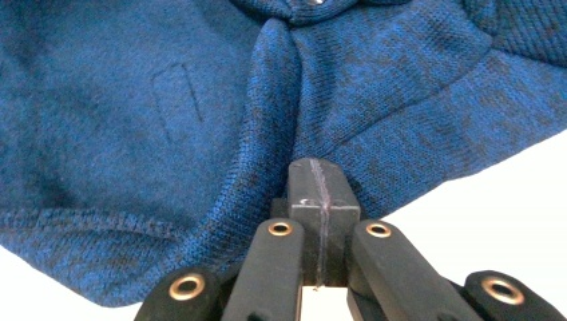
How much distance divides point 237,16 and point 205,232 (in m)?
0.115

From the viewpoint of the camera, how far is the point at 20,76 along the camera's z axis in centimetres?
12.9

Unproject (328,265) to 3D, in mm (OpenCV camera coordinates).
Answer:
(12, 28, 78)

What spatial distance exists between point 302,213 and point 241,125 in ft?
0.165

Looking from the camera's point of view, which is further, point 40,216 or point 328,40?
point 328,40

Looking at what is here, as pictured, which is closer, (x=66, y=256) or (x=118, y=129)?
(x=66, y=256)

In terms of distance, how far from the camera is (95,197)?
4.06 inches

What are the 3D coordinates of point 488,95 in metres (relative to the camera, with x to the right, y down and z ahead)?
(0.077, -0.025, 0.108)

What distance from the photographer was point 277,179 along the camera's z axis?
0.103m

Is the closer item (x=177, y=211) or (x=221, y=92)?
(x=177, y=211)

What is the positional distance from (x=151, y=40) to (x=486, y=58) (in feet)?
0.472

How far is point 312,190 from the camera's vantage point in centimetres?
8.3

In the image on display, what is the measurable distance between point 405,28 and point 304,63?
45 mm

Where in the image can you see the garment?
[166, 134]

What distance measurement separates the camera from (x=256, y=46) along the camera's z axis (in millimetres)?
121

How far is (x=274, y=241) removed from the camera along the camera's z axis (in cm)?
6.6

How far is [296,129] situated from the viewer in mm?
113

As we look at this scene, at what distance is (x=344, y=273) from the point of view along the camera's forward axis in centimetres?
7.9
